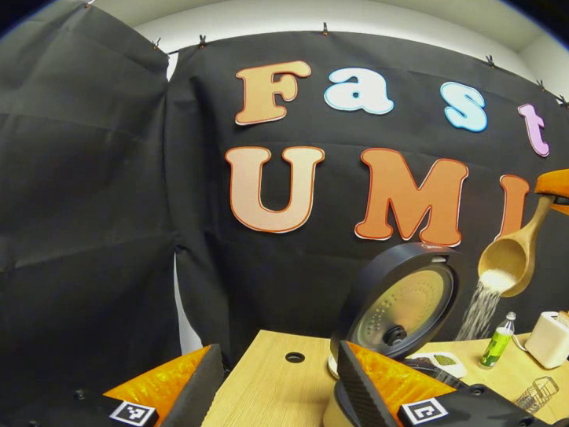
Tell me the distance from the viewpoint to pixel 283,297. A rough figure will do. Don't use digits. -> Eight hundred fifty-seven millimetres
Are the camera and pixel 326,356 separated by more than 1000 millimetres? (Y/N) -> N
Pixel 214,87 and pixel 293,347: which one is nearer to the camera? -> Pixel 293,347
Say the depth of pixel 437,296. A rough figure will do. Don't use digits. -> Three hundred forty-six millimetres
